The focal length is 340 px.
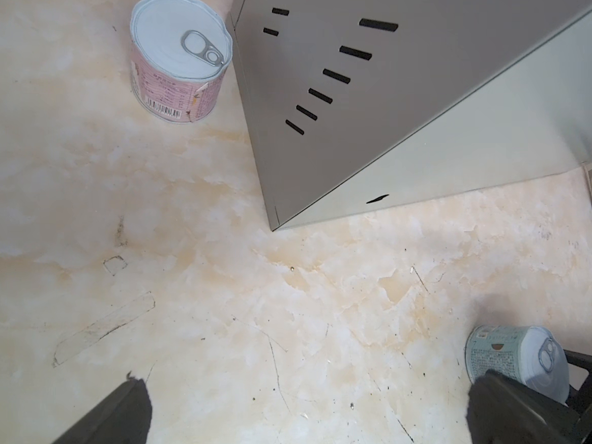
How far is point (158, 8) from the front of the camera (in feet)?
0.84

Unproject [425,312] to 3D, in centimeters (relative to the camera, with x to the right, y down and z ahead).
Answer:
(14.0, 9.0, 36.8)

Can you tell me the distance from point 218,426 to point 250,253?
0.413ft

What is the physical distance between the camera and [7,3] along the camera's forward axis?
0.27m

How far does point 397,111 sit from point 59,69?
0.892 feet

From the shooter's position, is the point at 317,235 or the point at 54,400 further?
the point at 317,235

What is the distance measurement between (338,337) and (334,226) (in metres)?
0.10

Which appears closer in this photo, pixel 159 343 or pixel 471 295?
pixel 159 343

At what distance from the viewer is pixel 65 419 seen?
23.1cm

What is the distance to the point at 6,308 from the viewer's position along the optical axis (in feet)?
0.76

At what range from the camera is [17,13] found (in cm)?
27.0

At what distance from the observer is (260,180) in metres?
0.32

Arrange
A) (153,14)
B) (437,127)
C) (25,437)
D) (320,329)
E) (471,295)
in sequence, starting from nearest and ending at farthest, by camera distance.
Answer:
(437,127) → (25,437) → (153,14) → (320,329) → (471,295)

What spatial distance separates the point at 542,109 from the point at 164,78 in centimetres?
24.5

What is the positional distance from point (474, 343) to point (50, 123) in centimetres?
44.6

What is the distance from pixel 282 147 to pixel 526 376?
0.30 metres

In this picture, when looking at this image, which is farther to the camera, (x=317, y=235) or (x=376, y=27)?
(x=317, y=235)

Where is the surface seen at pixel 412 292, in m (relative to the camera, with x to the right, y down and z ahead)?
(0.127, 0.070, 0.368)

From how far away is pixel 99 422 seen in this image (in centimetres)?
7.9

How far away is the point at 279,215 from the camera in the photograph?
29.7cm

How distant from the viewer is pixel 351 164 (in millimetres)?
197

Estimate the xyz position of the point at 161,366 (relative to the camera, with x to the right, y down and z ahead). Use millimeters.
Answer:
(-98, 98, 258)

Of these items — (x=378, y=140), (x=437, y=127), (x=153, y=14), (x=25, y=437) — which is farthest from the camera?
(x=153, y=14)
